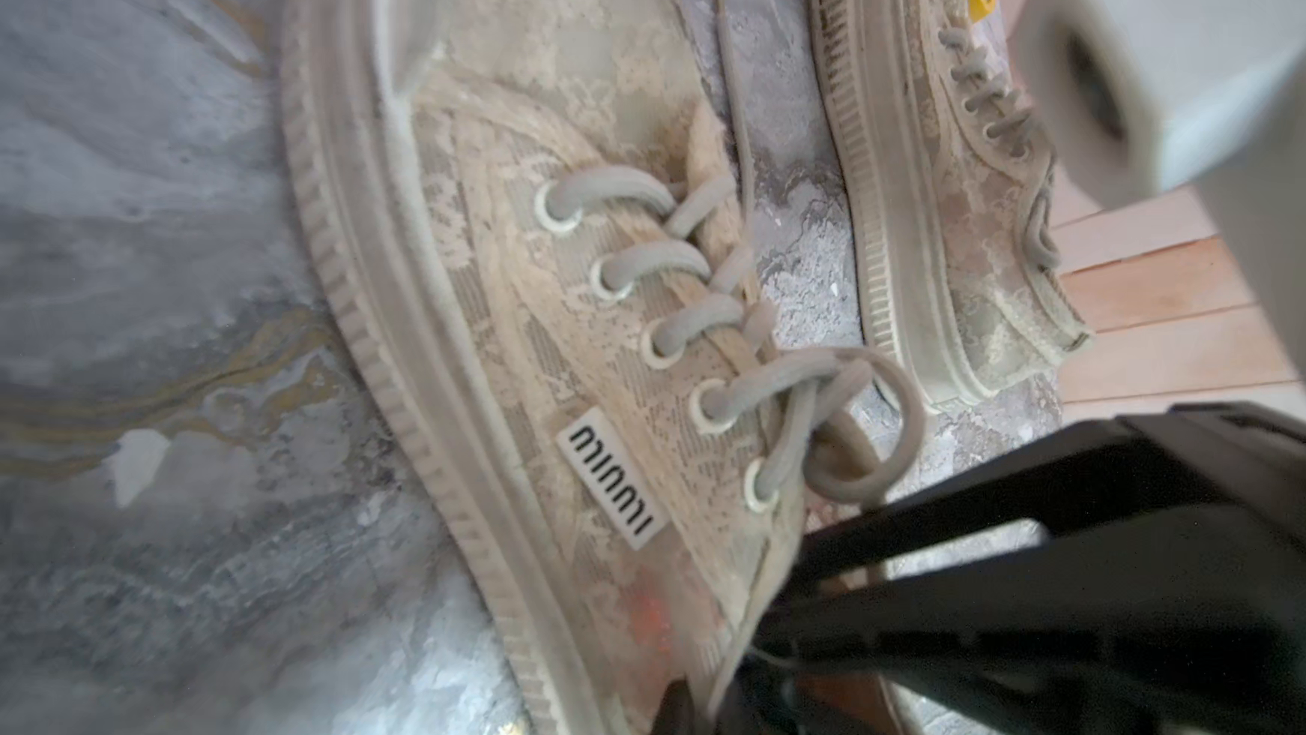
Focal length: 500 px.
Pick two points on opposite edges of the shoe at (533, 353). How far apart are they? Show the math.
Real span ≈ 8.6 cm
Opposite edges: (389, 424), (748, 249)
Span in pixels = √((748 - 389)² + (424 - 249)²) = 399 px
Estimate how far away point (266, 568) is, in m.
0.101
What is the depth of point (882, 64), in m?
0.219
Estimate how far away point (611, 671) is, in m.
0.095
